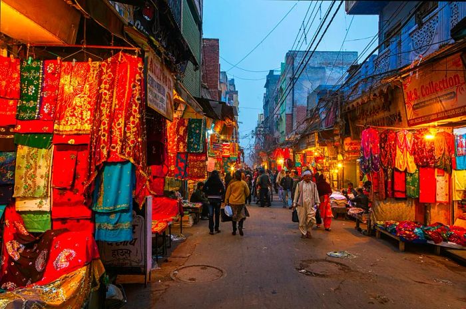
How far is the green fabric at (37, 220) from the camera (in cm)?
386.9
